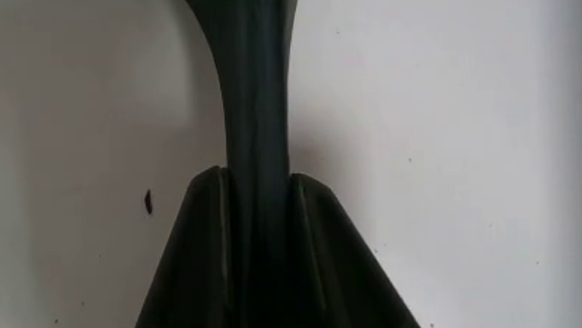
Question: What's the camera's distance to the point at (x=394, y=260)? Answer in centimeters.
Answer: The depth is 17.2 cm.

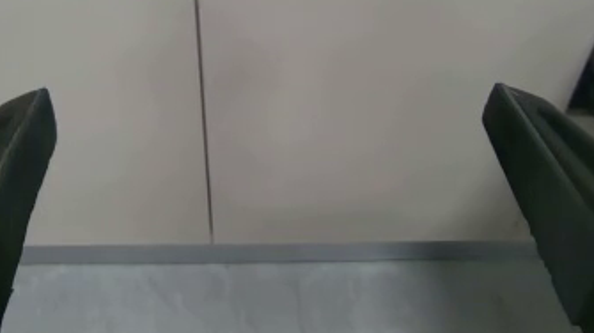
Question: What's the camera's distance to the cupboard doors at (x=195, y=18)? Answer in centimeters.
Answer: The depth is 56.0 cm.

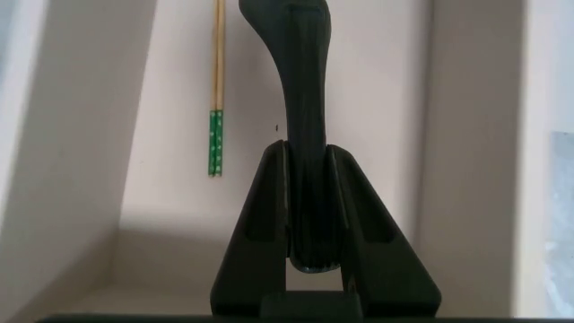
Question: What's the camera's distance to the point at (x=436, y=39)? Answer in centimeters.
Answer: The depth is 30.7 cm.

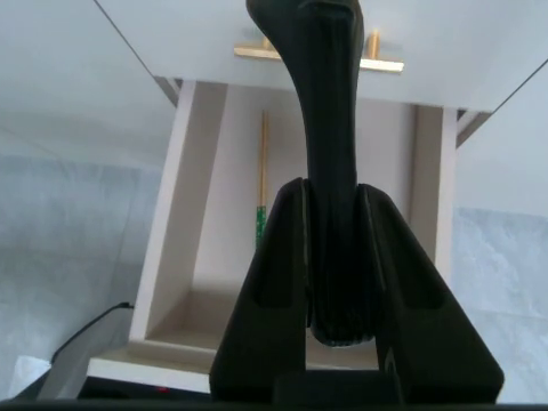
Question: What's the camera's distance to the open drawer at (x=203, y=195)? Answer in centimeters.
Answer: The depth is 58.7 cm.

